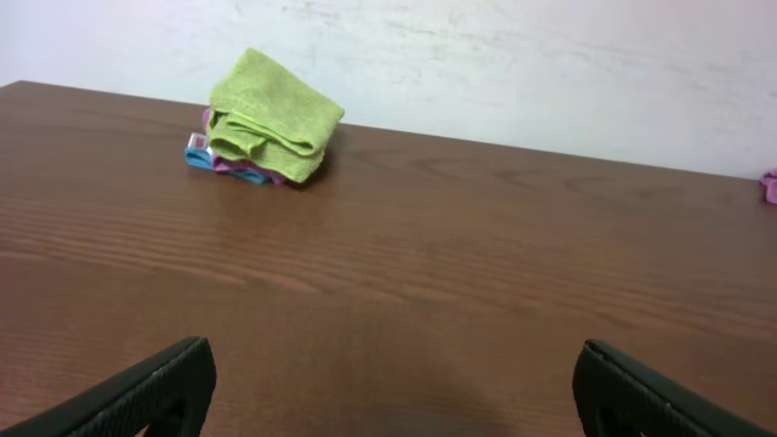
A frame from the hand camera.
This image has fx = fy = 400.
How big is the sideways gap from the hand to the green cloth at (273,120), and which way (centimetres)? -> My estimate is 12.1 centimetres to the left.
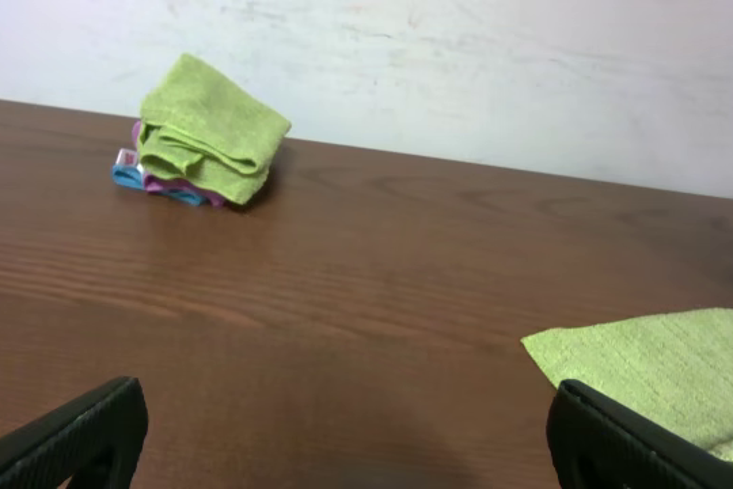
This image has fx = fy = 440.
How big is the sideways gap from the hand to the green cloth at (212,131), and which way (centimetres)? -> My estimate is 12.2 centimetres to the left.
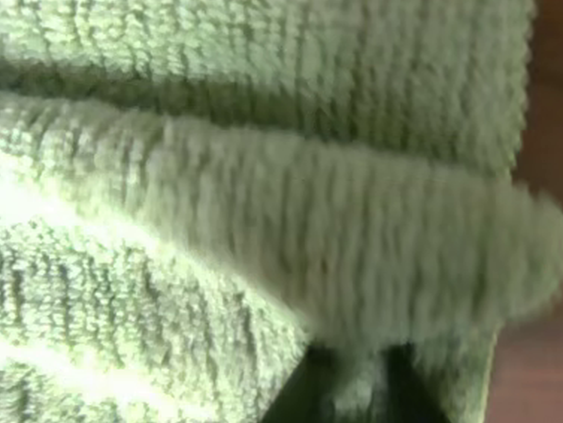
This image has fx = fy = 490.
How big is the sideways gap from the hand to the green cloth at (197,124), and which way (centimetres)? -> My estimate is 2.5 centimetres to the left.
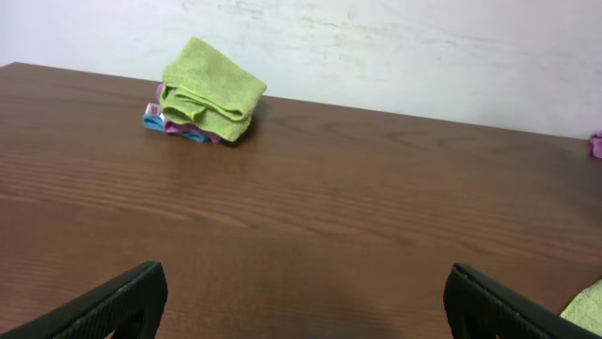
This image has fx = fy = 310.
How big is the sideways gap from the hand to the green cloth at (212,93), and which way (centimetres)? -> My estimate is 12.1 centimetres to the left.
